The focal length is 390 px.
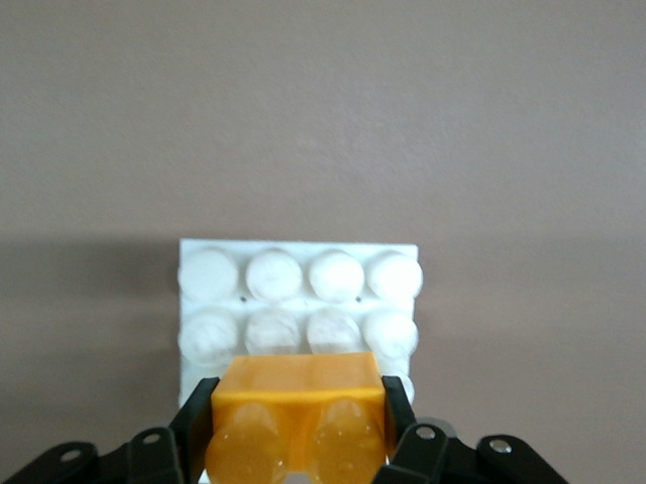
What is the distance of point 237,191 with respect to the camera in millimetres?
205

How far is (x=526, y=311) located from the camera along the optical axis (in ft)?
0.79

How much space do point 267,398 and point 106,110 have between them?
0.518ft

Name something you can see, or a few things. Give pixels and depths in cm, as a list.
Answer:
- yellow block (298,404): 13.2 cm

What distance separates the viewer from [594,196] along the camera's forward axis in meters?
0.24

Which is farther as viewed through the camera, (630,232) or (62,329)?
(630,232)

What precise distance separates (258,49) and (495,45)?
130mm

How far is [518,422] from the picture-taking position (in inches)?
9.82

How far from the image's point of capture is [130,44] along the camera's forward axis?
18.8 cm

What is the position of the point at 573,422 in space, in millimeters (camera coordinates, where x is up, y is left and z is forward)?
(-117, -164, 256)

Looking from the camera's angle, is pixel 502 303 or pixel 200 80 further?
pixel 502 303

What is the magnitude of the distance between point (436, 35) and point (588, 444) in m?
0.28

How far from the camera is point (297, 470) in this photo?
0.13m

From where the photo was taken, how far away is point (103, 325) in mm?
202

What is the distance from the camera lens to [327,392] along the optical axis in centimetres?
13.4

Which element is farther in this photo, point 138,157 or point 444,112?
point 444,112

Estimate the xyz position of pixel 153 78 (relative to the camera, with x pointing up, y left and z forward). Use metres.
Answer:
(0.083, 0.085, 0.191)

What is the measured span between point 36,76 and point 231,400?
0.579ft
